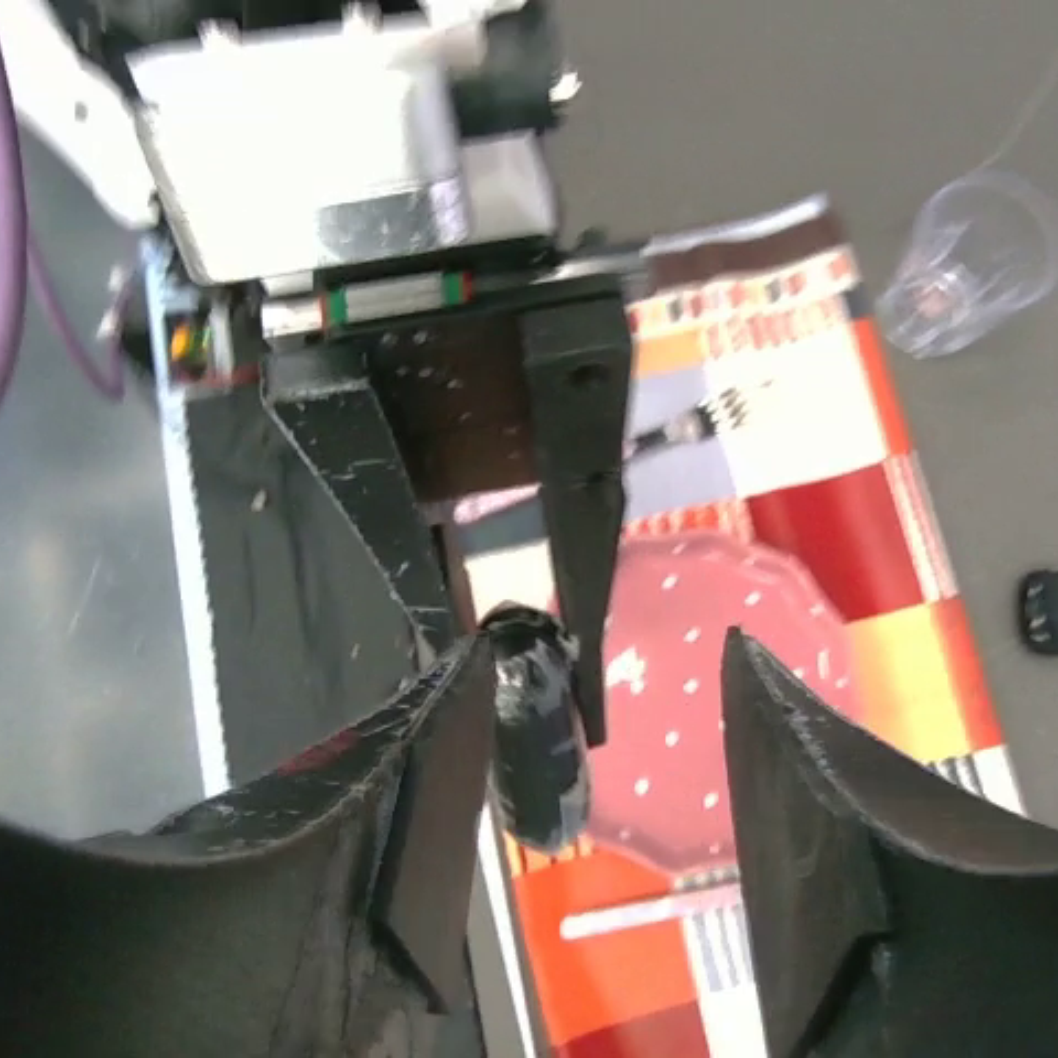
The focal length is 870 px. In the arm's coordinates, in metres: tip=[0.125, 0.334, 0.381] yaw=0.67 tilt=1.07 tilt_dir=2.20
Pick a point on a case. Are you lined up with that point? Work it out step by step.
Case: pixel (538, 715)
Spot straight below the gripper: (588, 671)
Offset right in the picture ~ -0.012 m
Offset up in the picture ~ -0.011 m
Picture right, in the arm's axes = (cos(yaw), sin(yaw)) = (cos(0.67), sin(0.67)) = (0.784, 0.621)
Picture up, in the arm's axes = (-sin(yaw), cos(yaw)) = (-0.621, 0.784)
Move = offset right * picture right + offset up * picture up = -0.012 * (0.784, 0.621) + (-0.011) * (-0.621, 0.784) = (-0.003, -0.016) m
Goal = tip + move = (0.125, 0.334) + (-0.003, -0.016) = (0.122, 0.318) m
Length of the move = sqrt((-0.003)**2 + (-0.016)**2) = 0.016 m
Lined up (within 0.02 m)? 0.016 < 0.02, so yes
